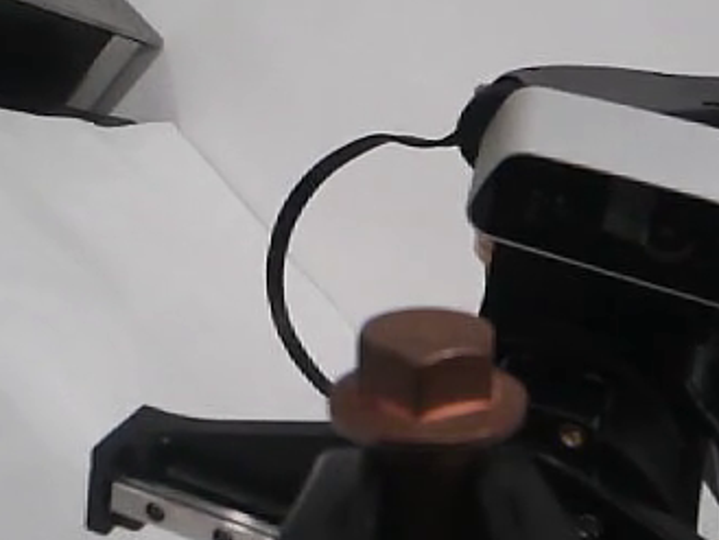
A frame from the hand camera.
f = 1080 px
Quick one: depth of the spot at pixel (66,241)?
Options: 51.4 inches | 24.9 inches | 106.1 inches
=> 24.9 inches
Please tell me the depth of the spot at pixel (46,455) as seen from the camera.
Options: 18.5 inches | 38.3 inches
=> 18.5 inches
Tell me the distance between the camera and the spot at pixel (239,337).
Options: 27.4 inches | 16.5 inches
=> 27.4 inches
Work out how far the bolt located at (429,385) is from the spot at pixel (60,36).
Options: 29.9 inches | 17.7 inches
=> 29.9 inches
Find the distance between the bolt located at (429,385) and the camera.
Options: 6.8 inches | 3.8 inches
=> 3.8 inches
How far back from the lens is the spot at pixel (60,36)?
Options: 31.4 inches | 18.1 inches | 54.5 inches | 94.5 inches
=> 31.4 inches
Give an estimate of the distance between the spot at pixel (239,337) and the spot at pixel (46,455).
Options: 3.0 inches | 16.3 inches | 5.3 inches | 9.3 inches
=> 9.3 inches
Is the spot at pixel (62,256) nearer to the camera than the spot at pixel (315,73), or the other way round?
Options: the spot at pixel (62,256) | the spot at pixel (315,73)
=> the spot at pixel (62,256)
